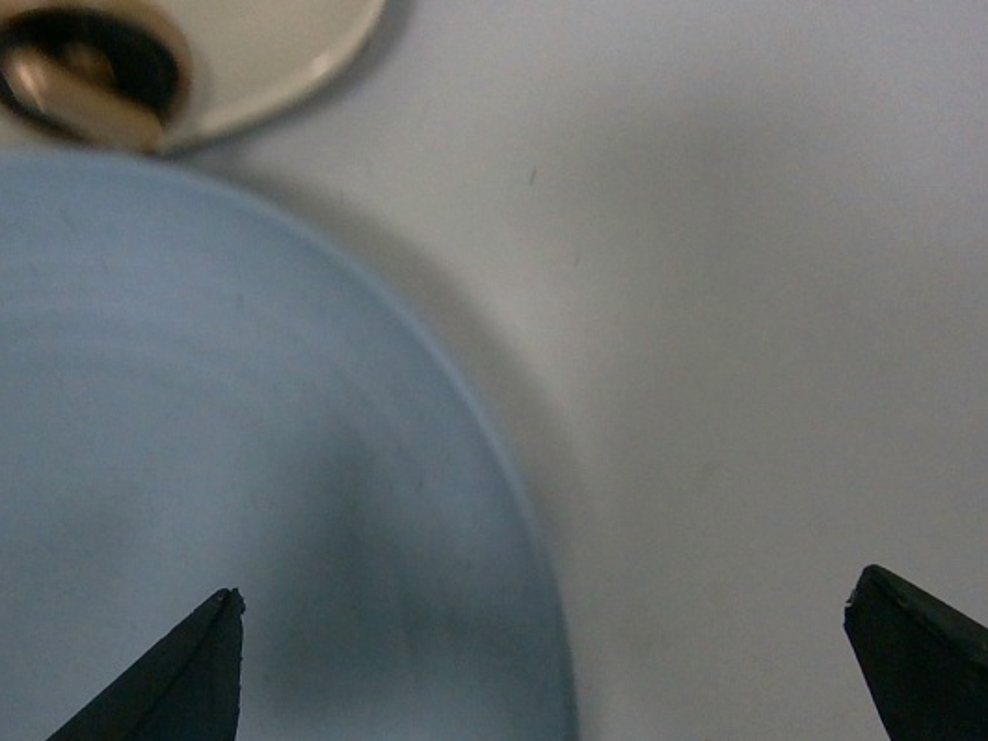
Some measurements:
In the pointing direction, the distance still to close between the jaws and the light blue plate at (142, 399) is 65 millimeters.
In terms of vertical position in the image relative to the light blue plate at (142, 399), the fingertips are further down.
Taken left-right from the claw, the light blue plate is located 76 millimeters left.
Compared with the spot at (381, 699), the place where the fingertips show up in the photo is higher.
